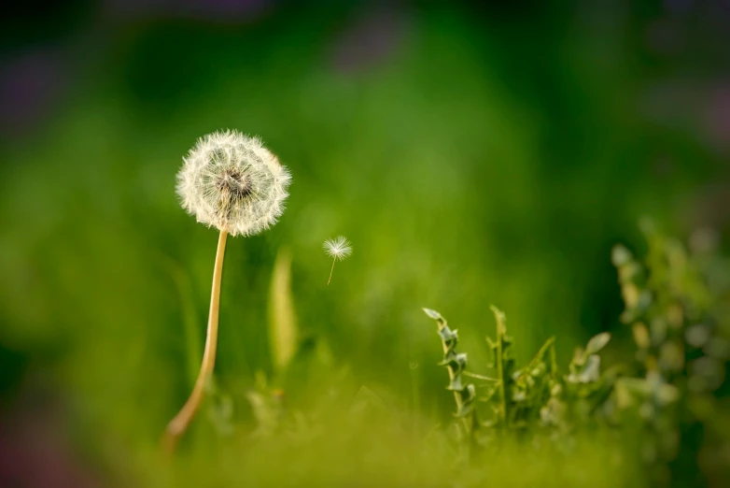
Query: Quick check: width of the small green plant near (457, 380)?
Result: roughly 1.1 centimetres
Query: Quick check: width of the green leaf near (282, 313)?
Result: roughly 1.1 centimetres
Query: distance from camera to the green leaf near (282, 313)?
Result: Roughly 37.1 centimetres.
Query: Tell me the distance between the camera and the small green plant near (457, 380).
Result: It's 33.6 centimetres away.
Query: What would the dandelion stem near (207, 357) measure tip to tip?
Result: Around 9.6 centimetres, longest side.
